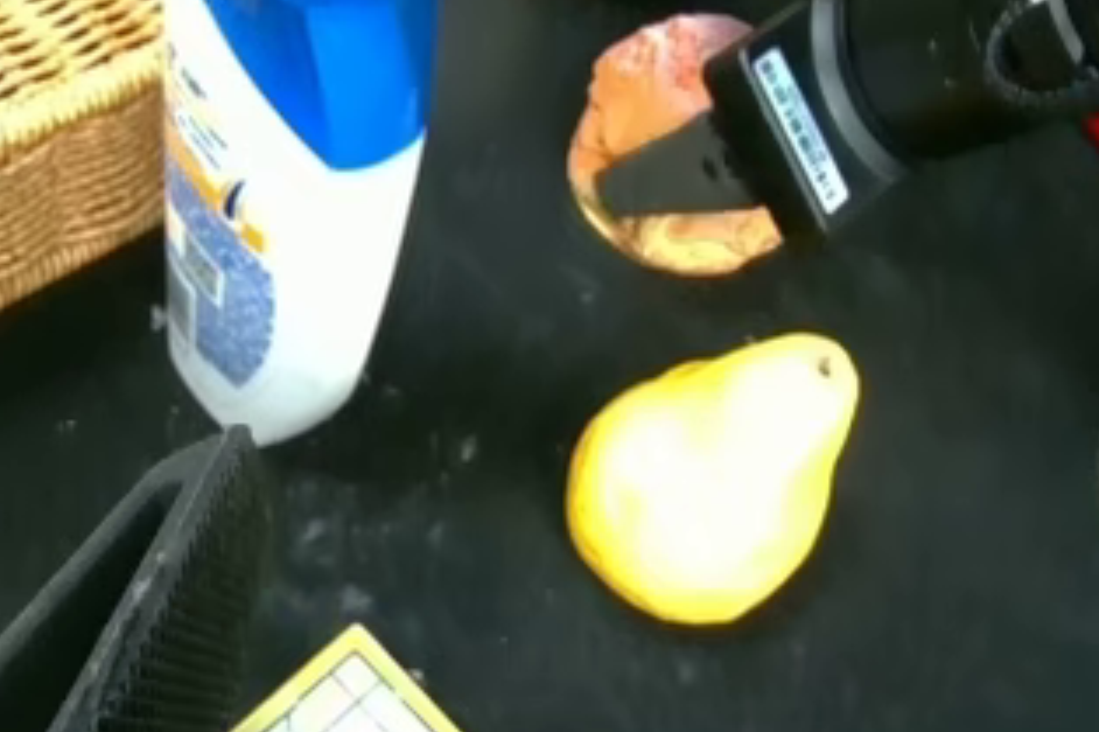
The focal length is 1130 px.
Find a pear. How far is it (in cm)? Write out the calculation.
Position in the image: (708, 450)
Opposite edges: (660, 618), (740, 350)
Apparent span = √((740 − 660)² + (618 − 350)²) = 280 px
True span ≈ 7.4 cm
Distance from the camera = focal length × true span / apparent span = 1130 × 7.4 / 280 = 29.9 cm
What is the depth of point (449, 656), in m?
0.297
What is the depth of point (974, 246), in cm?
41.4
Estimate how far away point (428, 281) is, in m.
0.336
